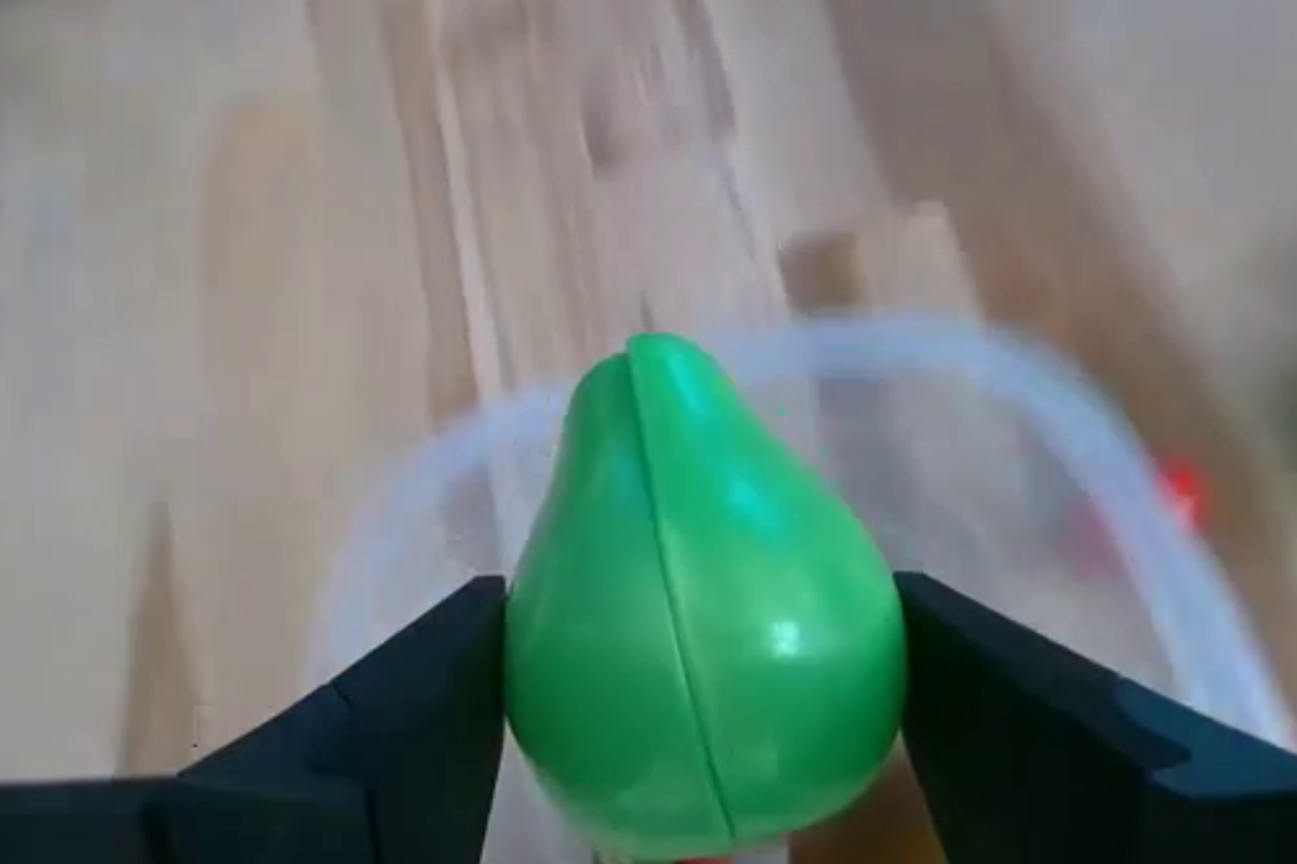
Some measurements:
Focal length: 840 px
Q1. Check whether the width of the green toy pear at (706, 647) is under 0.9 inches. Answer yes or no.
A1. no

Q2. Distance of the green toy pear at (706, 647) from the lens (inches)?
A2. 3.3 inches

